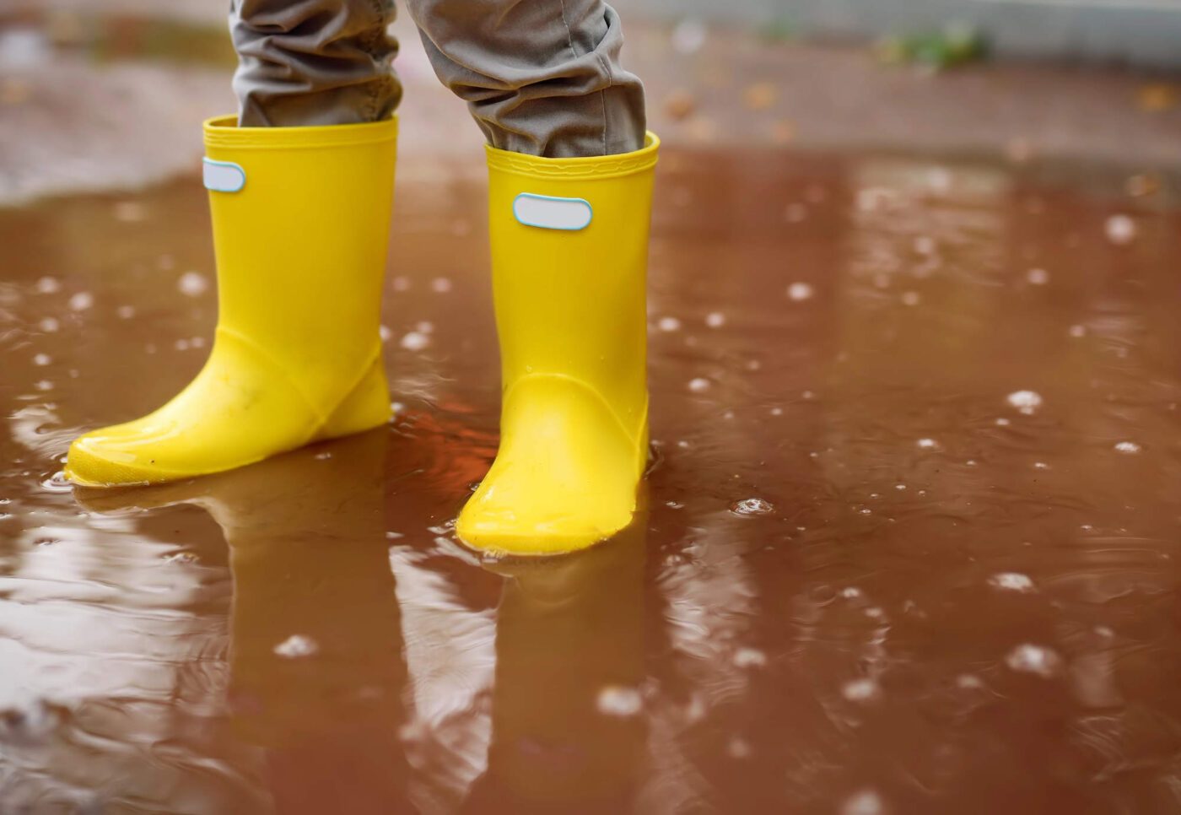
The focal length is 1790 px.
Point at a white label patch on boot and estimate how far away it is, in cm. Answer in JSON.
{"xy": [552, 212], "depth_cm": 98.8}
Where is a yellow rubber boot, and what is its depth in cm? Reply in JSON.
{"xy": [567, 350], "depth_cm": 101.6}
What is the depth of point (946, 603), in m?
0.945
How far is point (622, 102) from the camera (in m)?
0.999
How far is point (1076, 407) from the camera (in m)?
1.205
